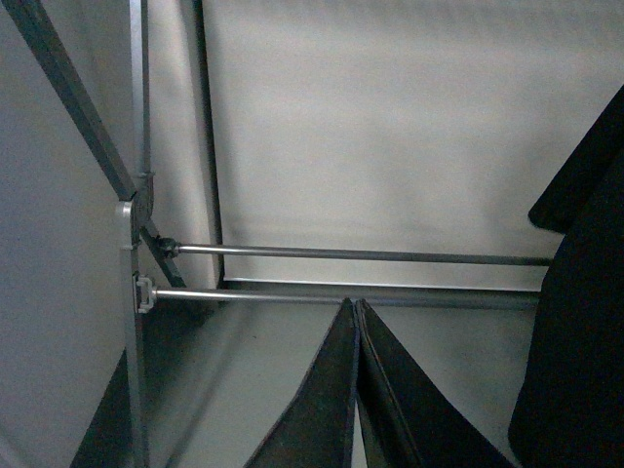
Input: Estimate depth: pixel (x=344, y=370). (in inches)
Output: Roughly 3 inches from the viewpoint.
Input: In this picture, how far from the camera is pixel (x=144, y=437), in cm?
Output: I'd say 92 centimetres.
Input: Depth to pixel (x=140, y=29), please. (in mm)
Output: That's 828 millimetres.
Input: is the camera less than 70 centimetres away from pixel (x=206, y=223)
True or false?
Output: false
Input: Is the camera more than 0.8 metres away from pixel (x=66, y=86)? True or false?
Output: false
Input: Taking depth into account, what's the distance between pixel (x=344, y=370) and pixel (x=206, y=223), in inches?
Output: approx 48 inches
